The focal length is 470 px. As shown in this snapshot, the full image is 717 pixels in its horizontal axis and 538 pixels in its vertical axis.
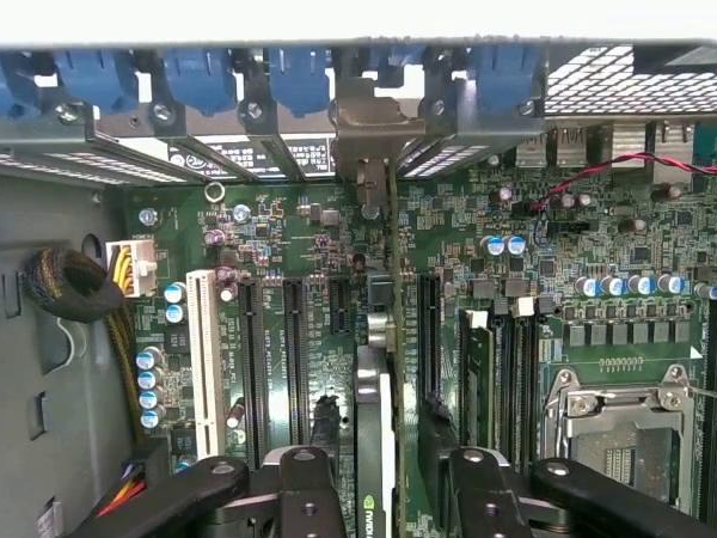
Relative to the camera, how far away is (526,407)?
0.737 ft

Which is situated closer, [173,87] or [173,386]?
[173,87]

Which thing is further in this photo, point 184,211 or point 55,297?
point 184,211

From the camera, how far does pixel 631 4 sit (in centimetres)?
6.5

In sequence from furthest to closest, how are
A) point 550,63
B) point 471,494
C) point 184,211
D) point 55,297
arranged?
point 184,211, point 55,297, point 550,63, point 471,494

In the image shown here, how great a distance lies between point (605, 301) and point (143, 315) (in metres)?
0.22

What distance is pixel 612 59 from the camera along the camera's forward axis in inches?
4.63

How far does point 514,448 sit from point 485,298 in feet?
0.25

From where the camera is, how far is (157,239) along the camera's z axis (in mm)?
211

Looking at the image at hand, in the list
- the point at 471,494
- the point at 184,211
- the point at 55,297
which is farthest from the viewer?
the point at 184,211

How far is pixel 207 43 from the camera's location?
2.51 inches

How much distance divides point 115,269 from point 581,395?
0.21 m

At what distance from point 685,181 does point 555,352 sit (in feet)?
0.30

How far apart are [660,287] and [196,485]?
223 mm

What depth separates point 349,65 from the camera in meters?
0.10

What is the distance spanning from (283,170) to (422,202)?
71mm

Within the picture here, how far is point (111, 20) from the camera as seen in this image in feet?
0.20

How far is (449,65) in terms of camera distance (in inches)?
4.09

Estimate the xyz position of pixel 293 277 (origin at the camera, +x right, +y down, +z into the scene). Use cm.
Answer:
(-3.0, 0.4, 21.5)

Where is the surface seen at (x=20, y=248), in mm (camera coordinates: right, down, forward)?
(-110, -7, 151)

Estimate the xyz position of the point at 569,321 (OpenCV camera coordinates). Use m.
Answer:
(0.101, 0.025, 0.224)

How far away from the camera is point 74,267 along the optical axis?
0.537 feet

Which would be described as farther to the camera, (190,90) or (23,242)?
(23,242)
